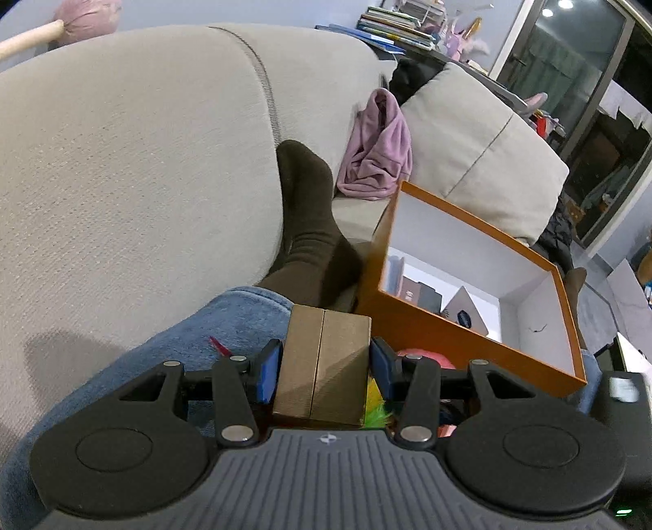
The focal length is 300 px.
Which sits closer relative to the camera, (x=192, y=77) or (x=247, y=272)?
(x=192, y=77)

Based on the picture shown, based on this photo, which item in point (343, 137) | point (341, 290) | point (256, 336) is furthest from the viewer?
point (343, 137)

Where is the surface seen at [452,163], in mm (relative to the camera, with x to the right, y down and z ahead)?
(231, -198, 514)

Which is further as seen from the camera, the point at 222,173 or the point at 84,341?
the point at 222,173

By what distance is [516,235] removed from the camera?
50.8 centimetres

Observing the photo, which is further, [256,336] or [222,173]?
[222,173]

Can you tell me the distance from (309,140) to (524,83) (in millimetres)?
2747

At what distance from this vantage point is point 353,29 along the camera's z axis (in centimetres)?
66.4

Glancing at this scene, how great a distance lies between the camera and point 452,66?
583 millimetres

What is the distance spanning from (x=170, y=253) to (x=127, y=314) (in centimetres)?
5.6

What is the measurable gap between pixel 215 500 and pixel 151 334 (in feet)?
0.605

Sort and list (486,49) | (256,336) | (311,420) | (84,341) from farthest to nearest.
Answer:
(486,49), (256,336), (84,341), (311,420)

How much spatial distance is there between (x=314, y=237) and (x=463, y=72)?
0.615m

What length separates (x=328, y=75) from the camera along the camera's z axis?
409mm

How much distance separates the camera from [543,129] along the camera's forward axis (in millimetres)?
1203

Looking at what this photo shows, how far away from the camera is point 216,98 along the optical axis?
0.224 meters

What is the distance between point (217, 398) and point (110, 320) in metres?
0.138

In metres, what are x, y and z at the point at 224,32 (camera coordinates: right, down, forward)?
(-0.114, -0.253, 0.236)

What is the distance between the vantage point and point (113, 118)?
0.142 metres

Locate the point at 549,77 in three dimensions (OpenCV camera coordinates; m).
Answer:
(1.970, -1.715, 1.754)

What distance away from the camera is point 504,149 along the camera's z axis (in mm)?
520

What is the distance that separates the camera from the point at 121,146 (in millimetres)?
152

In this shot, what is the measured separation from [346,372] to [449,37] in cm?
204.3
